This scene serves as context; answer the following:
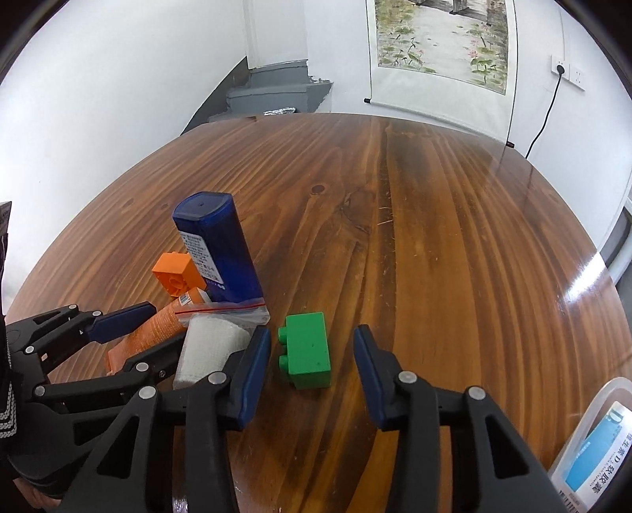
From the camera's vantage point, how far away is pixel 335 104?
1.202 metres

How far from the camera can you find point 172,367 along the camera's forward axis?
0.348 ft

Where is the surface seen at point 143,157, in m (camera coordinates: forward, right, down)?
(1.251, -1.168, -0.779)

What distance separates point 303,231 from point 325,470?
17.9cm

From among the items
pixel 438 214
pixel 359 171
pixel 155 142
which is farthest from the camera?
pixel 155 142

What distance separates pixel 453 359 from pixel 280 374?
0.340 ft

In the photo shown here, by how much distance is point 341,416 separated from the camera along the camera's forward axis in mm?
109

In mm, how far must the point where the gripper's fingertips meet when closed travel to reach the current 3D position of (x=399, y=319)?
57

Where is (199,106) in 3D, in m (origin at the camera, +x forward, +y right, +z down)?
(1.387, -0.848, -1.240)

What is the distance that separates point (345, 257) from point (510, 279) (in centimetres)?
14.7

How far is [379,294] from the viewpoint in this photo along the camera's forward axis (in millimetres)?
158

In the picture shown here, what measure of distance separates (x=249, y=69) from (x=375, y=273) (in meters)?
2.226

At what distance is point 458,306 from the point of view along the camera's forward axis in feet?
0.478

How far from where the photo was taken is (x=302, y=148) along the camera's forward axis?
13.88 inches

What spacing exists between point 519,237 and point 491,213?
0.045 metres

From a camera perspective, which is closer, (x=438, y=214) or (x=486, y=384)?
(x=486, y=384)

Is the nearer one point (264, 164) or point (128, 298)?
point (128, 298)

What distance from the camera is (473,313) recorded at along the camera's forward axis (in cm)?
14.0

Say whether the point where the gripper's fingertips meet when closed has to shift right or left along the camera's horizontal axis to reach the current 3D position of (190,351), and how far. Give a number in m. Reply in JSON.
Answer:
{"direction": "left", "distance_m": 0.057}

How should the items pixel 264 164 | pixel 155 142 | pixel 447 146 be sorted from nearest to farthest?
pixel 264 164 < pixel 447 146 < pixel 155 142

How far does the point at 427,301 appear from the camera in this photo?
15.1cm

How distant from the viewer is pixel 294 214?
0.227m

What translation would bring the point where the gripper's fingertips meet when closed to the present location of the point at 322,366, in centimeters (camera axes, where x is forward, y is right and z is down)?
(-2.9, 0.4, 0.6)

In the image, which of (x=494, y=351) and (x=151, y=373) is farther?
(x=494, y=351)

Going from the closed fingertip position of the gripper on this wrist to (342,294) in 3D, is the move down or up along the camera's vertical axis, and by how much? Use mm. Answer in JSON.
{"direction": "up", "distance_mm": 20}

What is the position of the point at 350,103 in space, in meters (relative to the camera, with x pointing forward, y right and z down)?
(1.133, 0.222, -0.949)

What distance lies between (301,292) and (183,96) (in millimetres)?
1892
